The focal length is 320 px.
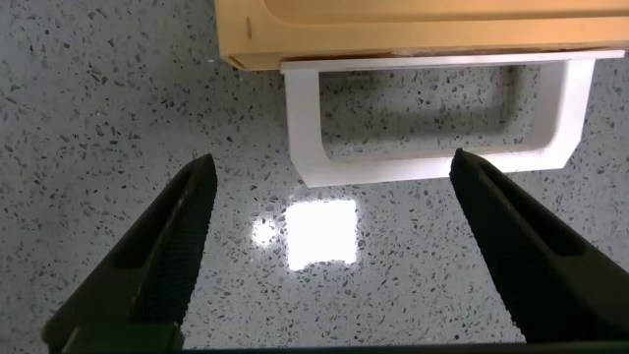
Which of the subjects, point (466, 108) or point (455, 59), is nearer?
point (455, 59)

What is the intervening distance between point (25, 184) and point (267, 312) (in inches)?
6.28

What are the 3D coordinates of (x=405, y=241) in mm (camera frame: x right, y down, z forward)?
(64, 43, 208)

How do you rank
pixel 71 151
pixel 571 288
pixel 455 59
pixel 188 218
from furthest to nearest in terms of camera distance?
pixel 71 151
pixel 455 59
pixel 188 218
pixel 571 288

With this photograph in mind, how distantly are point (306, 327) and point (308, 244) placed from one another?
6.2cm

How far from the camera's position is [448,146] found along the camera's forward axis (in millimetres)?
195

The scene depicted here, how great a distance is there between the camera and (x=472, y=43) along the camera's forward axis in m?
0.105

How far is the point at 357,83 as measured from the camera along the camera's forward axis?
18.0 centimetres

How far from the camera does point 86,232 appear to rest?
18.4cm

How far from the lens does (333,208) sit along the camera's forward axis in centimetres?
19.7

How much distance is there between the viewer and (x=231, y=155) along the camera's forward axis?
0.182 meters

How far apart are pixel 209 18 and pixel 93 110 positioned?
0.079 metres

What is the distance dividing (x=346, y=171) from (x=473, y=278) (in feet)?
0.471

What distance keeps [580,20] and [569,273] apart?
9.3 centimetres

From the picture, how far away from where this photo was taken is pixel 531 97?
19.4 cm

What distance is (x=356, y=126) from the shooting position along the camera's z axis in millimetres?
186

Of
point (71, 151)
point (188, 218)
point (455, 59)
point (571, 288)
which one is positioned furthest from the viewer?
point (71, 151)

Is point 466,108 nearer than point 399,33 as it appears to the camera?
No

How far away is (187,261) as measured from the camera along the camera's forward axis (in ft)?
0.297

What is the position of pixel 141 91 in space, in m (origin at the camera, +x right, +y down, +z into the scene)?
(-0.090, -0.045, 0.169)

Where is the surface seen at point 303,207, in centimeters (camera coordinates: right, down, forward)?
(-0.3, 2.0, 19.5)

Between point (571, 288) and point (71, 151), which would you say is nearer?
point (571, 288)

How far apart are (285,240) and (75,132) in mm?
132
